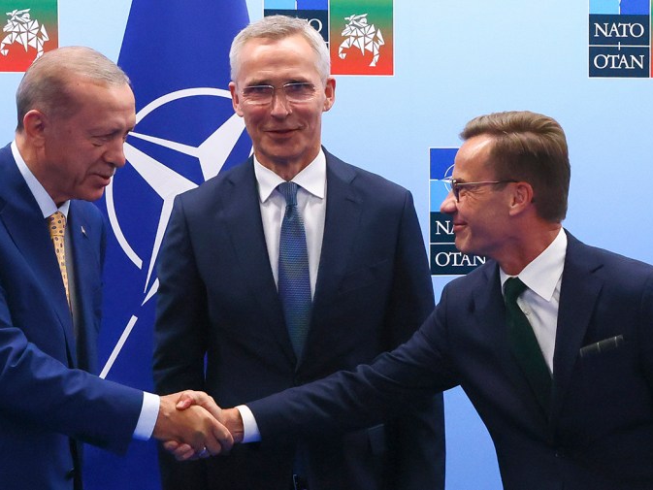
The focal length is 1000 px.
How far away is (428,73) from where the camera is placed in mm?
4176

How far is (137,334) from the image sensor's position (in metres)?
3.05

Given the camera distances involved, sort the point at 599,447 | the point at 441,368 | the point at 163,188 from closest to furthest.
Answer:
the point at 599,447
the point at 441,368
the point at 163,188

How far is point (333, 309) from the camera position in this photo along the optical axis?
2396 mm

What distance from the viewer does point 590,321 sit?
212 cm

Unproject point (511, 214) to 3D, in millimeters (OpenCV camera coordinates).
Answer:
(415, -67, 2262)

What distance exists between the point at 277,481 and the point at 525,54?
247 cm

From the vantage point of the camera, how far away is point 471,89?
4.20 metres

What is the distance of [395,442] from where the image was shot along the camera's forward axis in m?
2.58

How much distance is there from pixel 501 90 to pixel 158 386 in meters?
2.29

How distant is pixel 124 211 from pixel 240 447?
916mm

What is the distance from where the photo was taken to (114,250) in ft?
9.99

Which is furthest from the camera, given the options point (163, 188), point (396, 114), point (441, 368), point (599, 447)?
point (396, 114)

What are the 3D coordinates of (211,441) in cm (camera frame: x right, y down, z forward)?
(-29, 49, 248)

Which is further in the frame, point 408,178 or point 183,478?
point 408,178

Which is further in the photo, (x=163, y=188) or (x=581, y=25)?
(x=581, y=25)

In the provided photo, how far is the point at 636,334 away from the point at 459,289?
48 centimetres

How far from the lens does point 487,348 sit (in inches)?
89.5

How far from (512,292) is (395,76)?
2.08m

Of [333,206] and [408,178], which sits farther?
[408,178]

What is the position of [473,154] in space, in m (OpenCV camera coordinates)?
(0.34, -0.21, 2.32)

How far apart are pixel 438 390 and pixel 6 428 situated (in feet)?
3.45

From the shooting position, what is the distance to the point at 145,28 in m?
3.06
